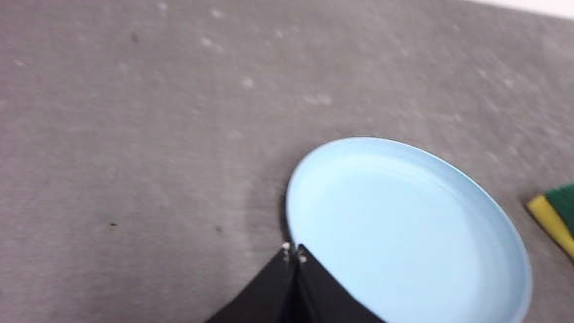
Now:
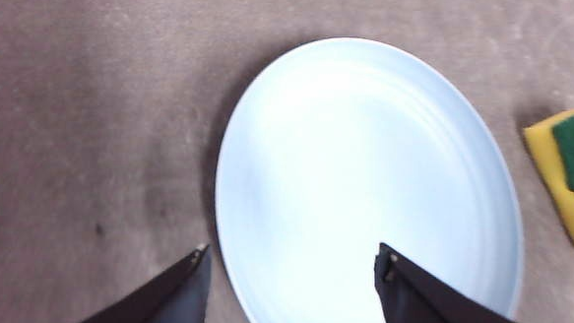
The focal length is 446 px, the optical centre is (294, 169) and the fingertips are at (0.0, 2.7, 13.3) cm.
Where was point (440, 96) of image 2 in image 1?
[446, 173]
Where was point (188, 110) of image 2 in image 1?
[272, 177]
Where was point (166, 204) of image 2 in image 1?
[257, 222]
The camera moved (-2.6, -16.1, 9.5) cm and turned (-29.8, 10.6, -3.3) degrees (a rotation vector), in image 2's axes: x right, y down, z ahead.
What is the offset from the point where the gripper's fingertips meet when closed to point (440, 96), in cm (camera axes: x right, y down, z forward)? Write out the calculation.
In image 1: (446, 173)
Lens distortion: small
Corrected for the turn = (446, 173) rotated by (29.8, -10.6, 3.3) degrees = (378, -68)
Parallax in y = -68 - 96 = -164 px
Pixels from centre = -68 - 169 = -237 px
Depth = (focal length * move down - pixels from centre * move ahead) / parallax = (446 * (-16.1) - (-237) * 9.5) / (-164) = (-7180.6 - (-2251.5)) / (-164) = -4929.1 / (-164) = 30.1 cm
Right of the camera = (x - centre x) * depth / focal length = (440 - 294) * 30.1 / 446 = 9.9 cm
Down from the camera = (y - centre y) * depth / focal length = (96 - 169) * 30.1 / 446 = -4.9 cm
From the fingertips = (right, down, depth) - fingertips = (9.9, -4.9, 30.1) - (0.0, 2.7, 13.3) = (9.9, -7.6, 16.8) cm
Between the fingers? no
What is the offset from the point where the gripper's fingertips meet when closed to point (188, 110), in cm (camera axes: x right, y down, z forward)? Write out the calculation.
In image 1: (272, 177)
Lens distortion: small
Corrected for the turn = (272, 177) rotated by (29.8, -10.6, 3.3) degrees = (183, -85)
Parallax in y = -85 - 110 = -195 px
Pixels from centre = -85 - 169 = -254 px
Depth = (focal length * move down - pixels from centre * move ahead) / parallax = (446 * (-16.1) - (-254) * 9.5) / (-195) = (-7180.6 - (-2413)) / (-195) = -4767.6 / (-195) = 24.4 cm
Right of the camera = (x - centre x) * depth / focal length = (188 - 294) * 24.4 / 446 = -5.8 cm
Down from the camera = (y - centre y) * depth / focal length = (110 - 169) * 24.4 / 446 = -3.2 cm
From the fingertips = (right, down, depth) - fingertips = (-5.8, -3.2, 24.4) - (0.0, 2.7, 13.3) = (-5.8, -5.9, 11.1) cm
Between the fingers? no
